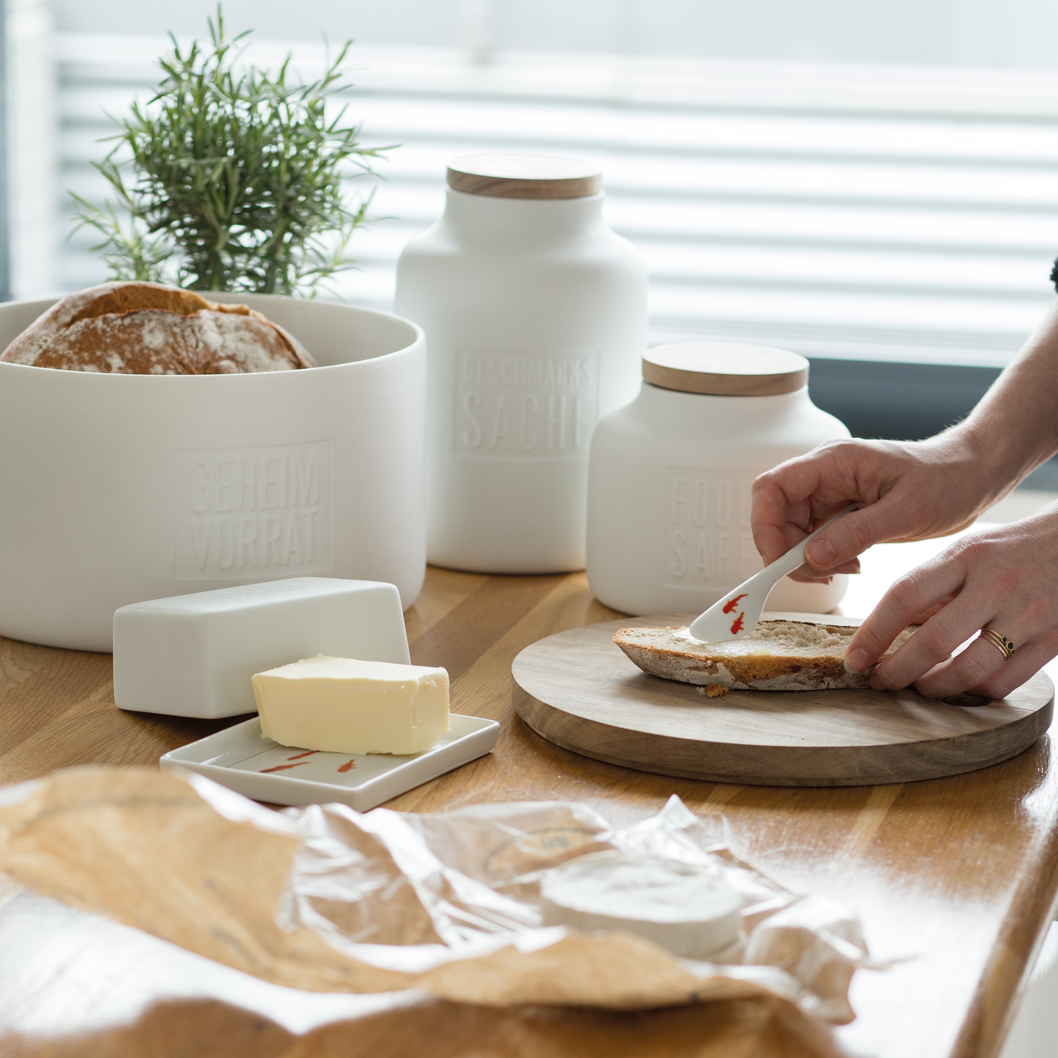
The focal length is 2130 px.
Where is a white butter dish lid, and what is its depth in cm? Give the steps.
Position in the image: (246, 640)
Endpoints: (114, 668), (400, 606)
Size in the image = sqrt((400 - 114)**2 + (668 - 606)**2) = 293 px
Real size ~ 14.2 cm
Distance from the camera = focal length * real size / size in the image = 2130 * 14.2 / 293 = 103.2 cm
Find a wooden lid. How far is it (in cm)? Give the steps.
Position in the image: (726, 369)
Endpoints: (643, 365), (806, 373)
Size in the image = sqrt((806 - 643)**2 + (373 - 365)**2) = 163 px
Real size ~ 9.2 cm
Distance from the camera = focal length * real size / size in the image = 2130 * 9.2 / 163 = 120.2 cm
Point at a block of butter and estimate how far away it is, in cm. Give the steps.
Position in the image: (353, 705)
Endpoints: (254, 696), (446, 709)
Size in the image = sqrt((446 - 254)**2 + (709 - 696)**2) = 192 px
Real size ~ 9.0 cm
Distance from the camera = focal length * real size / size in the image = 2130 * 9.0 / 192 = 99.8 cm
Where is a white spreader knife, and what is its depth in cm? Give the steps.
Position in the image: (751, 595)
Endpoints: (698, 641), (861, 504)
Size in the image = sqrt((861 - 698)**2 + (641 - 504)**2) = 213 px
Real size ~ 11.0 cm
Distance from the camera = focal length * real size / size in the image = 2130 * 11.0 / 213 = 110.0 cm
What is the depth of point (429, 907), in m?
0.82
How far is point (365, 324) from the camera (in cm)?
127.1
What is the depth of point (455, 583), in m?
1.31
